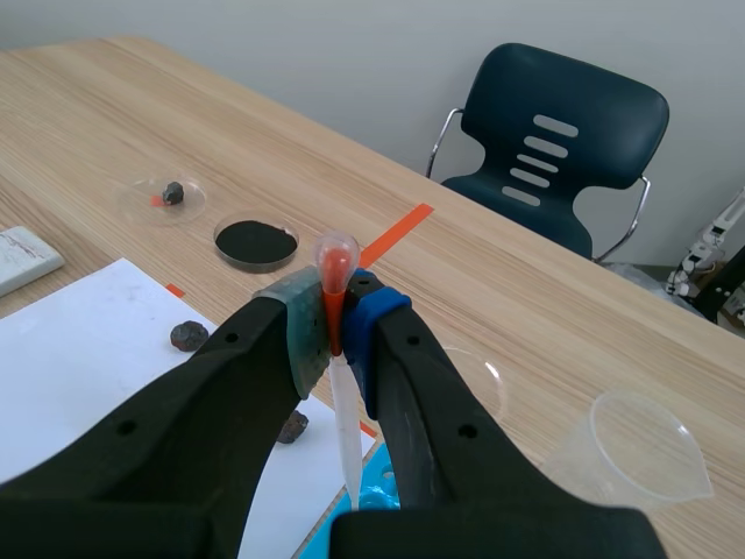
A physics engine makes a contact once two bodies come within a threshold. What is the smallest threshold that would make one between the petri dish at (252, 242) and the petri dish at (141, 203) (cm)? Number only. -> 3.0
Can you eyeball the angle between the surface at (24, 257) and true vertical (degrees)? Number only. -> 84
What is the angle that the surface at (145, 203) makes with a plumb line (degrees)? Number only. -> 90
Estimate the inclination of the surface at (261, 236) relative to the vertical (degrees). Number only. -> 89
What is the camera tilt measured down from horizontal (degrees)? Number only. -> 43
